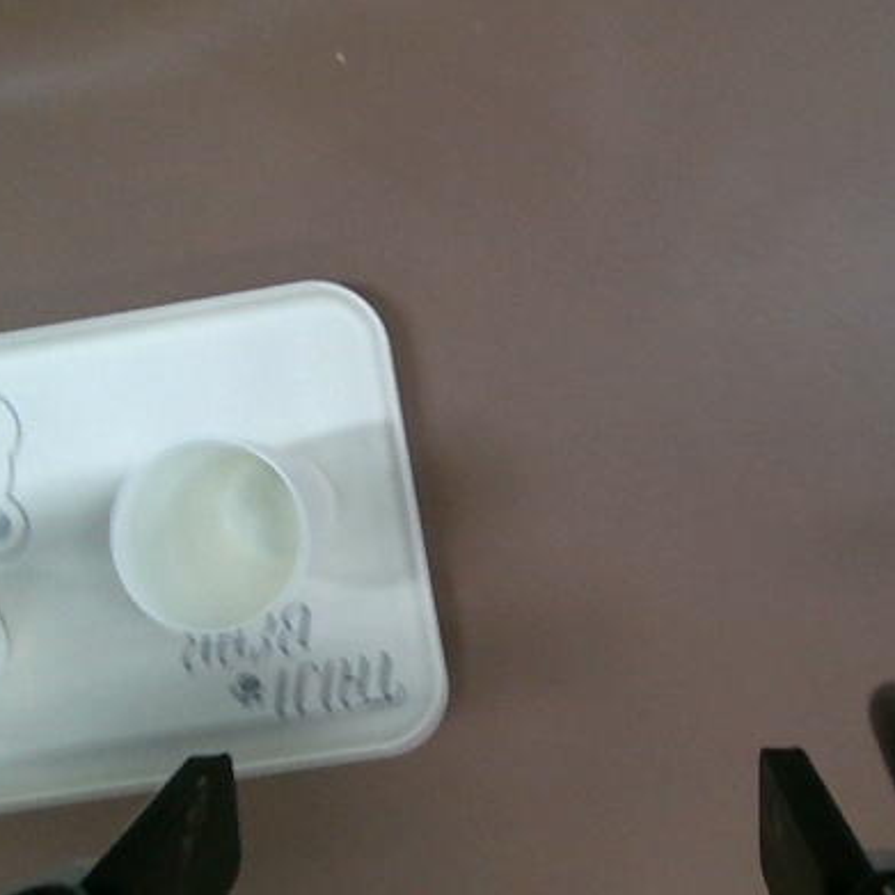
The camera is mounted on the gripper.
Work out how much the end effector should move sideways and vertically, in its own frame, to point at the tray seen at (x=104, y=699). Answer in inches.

8 inches left, 4 inches down

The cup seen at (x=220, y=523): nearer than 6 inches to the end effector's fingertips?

Nope

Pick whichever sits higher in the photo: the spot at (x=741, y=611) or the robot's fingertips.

The spot at (x=741, y=611)

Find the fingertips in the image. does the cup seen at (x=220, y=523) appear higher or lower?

Higher

